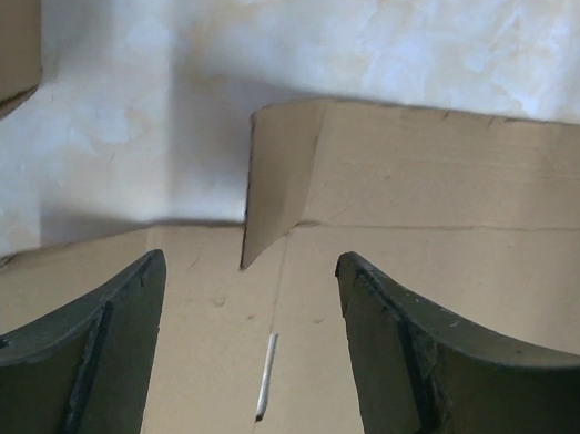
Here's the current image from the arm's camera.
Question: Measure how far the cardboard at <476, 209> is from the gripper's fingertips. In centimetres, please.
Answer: Approximately 14.5 cm.

